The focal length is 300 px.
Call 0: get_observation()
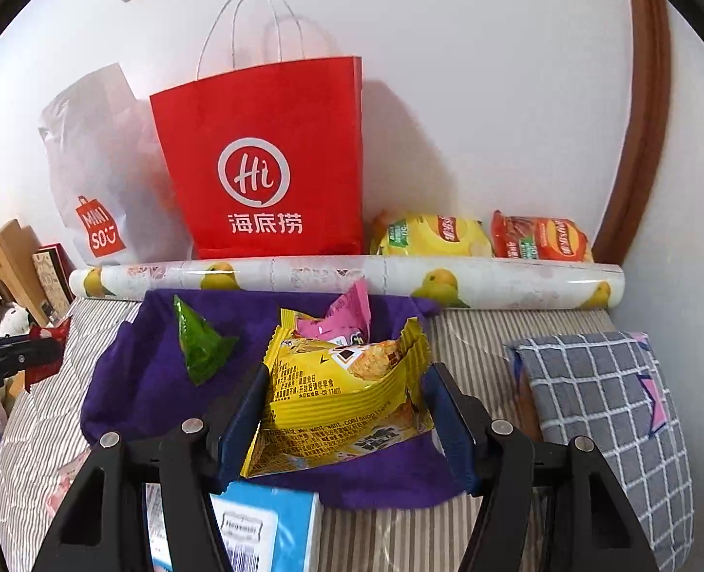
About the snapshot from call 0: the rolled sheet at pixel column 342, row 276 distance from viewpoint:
31 cm
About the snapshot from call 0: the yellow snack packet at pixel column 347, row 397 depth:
8 cm
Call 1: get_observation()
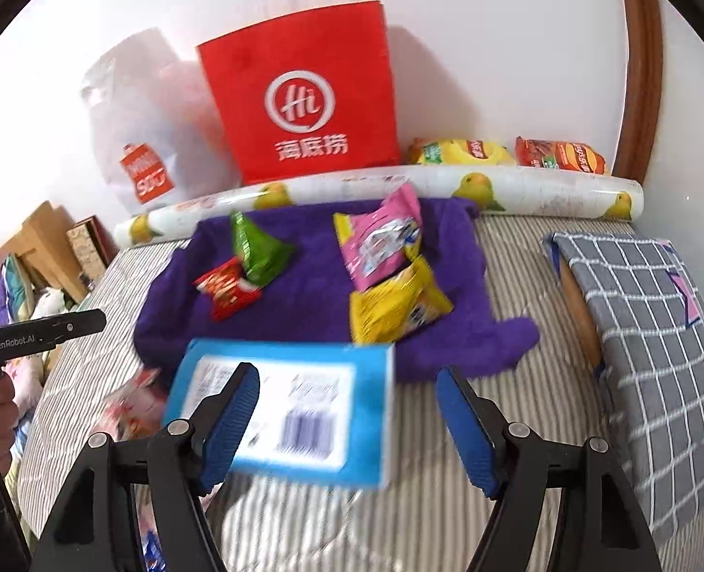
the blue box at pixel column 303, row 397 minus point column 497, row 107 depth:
-22 cm
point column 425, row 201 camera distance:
33 cm
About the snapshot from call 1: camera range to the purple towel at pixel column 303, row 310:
29 cm
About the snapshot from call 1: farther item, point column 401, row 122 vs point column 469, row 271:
point column 401, row 122
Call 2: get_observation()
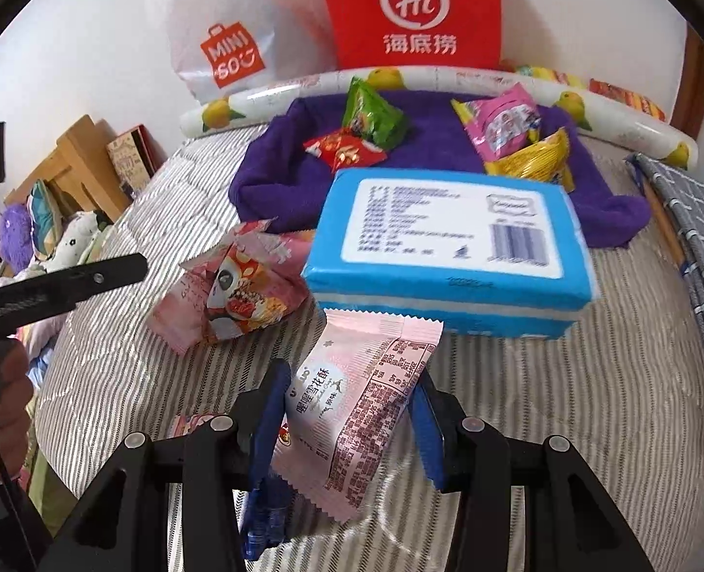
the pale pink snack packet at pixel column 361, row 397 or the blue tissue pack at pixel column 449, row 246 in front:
the pale pink snack packet
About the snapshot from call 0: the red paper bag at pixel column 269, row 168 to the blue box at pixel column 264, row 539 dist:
32 cm
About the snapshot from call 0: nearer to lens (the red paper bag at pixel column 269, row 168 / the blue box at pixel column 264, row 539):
the blue box
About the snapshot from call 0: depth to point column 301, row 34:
28 cm
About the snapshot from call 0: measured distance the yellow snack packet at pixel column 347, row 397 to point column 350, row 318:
18 cm
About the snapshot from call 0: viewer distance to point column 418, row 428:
10 cm
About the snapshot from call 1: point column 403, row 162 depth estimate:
44 cm
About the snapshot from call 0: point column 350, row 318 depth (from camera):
26 cm
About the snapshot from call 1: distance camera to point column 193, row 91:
32 cm
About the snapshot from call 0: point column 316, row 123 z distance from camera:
25 cm
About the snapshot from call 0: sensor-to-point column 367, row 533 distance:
17 cm
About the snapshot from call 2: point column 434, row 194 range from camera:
16 cm
